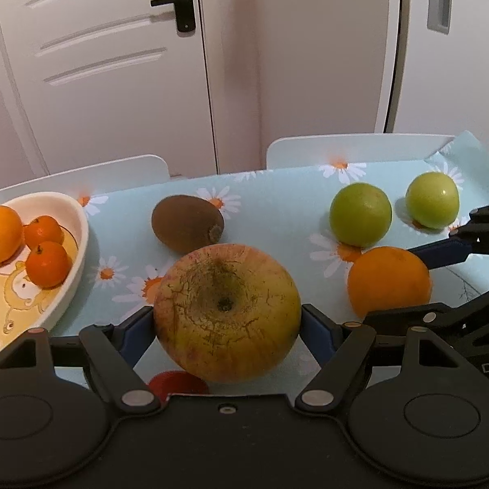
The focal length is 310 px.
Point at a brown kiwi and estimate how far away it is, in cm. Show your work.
Position in the image: (188, 224)
Edges: (154, 233), (219, 210)
Apparent span = √((219 − 154)² + (233 − 210)²) = 69 px
Real span ≈ 5.6 cm
Distance = focal length × real span / apparent span = 310 × 5.6 / 69 = 25.2 cm
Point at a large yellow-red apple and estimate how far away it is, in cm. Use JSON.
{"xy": [227, 312], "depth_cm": 12.5}
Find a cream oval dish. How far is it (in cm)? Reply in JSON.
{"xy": [77, 261], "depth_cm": 20.1}
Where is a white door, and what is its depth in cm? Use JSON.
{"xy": [102, 61], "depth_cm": 89.6}
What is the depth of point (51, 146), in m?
1.091
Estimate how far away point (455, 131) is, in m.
0.385
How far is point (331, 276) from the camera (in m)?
0.221
